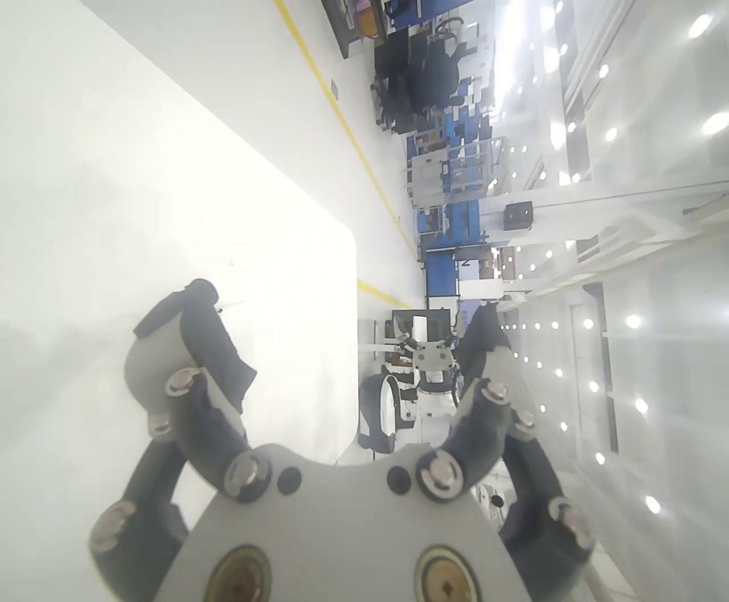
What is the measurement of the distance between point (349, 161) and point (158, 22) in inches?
72.14

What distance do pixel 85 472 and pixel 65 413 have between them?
50mm

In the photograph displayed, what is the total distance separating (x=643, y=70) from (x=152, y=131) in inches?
256.44

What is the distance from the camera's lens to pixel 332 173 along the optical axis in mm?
2217

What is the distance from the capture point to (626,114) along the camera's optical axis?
3.964 m

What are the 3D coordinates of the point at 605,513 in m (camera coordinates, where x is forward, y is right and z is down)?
(4.442, 4.455, 3.738)

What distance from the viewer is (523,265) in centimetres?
645.9

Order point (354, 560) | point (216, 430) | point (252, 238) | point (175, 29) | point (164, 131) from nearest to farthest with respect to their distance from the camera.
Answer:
point (354, 560) → point (216, 430) → point (164, 131) → point (252, 238) → point (175, 29)

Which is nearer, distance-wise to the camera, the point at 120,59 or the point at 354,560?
the point at 354,560

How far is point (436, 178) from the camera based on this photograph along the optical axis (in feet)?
17.189

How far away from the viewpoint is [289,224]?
0.468 meters

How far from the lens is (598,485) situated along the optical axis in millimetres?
4714

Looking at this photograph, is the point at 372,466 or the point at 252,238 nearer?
the point at 372,466

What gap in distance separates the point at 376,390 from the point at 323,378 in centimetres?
192.4

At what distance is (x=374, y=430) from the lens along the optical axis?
236.3cm

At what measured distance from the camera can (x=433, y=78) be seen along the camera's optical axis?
346.3 cm

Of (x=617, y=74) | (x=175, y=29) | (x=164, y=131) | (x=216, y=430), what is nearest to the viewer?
(x=216, y=430)

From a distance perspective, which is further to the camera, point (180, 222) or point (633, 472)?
point (633, 472)

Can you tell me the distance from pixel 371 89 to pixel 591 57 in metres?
4.057

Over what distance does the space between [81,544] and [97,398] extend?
4.13 inches

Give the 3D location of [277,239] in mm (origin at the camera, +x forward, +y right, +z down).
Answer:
(434, -125, -101)

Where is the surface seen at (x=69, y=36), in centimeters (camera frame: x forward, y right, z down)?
(20.1, -22.2, -20.7)

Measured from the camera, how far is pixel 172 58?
0.979 meters
